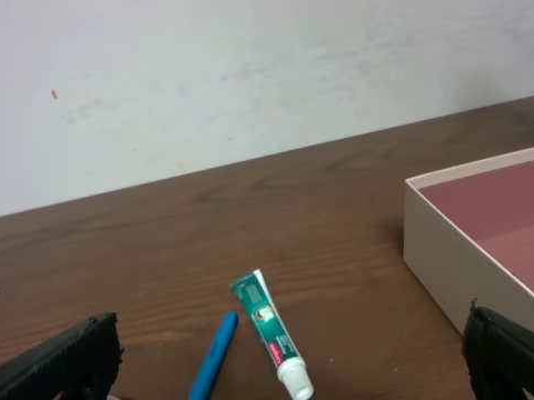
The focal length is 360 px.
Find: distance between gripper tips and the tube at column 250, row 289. 0.244 m
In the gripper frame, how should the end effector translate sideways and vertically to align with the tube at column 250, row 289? left 0.030 m and down 0.148 m
